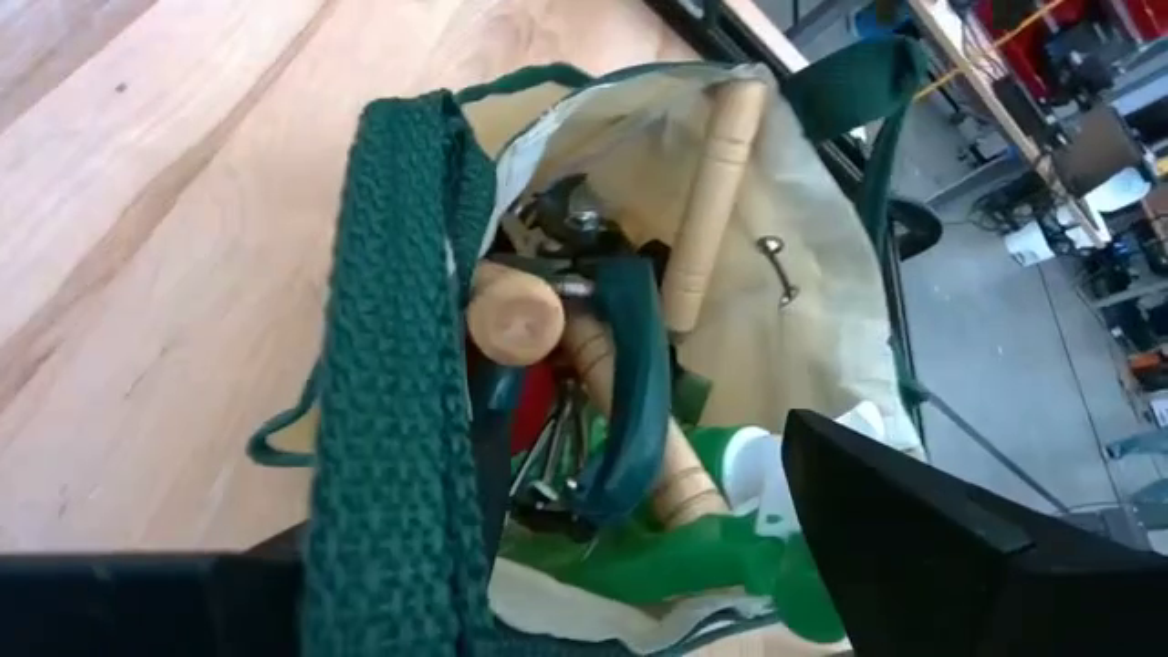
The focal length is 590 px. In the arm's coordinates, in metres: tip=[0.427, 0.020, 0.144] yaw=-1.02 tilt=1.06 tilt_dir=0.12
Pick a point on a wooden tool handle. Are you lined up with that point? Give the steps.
Wooden tool handle: at (740, 97)
Where the gripper would land if lowered straight down: (379, 554)
Offset right in the image: about 0.050 m
Offset up in the image: about 0.135 m
Image right, in the arm's axes = (cos(yaw), sin(yaw)) = (cos(-1.02), sin(-1.02)) = (0.523, -0.852)
Image up, in the arm's axes = (-sin(yaw), cos(yaw)) = (0.852, 0.523)
Move = offset right * image right + offset up * image up = 0.050 * (0.523, -0.852) + 0.135 * (0.852, 0.523) = (0.141, 0.028) m
Target = tip + move = (0.427, 0.020) + (0.141, 0.028) = (0.568, 0.048) m
Length of the move = sqrt(0.141^2 + 0.028^2) = 0.144 m
Lined up (within 0.02 m)? 0.144 >= 0.02, so no
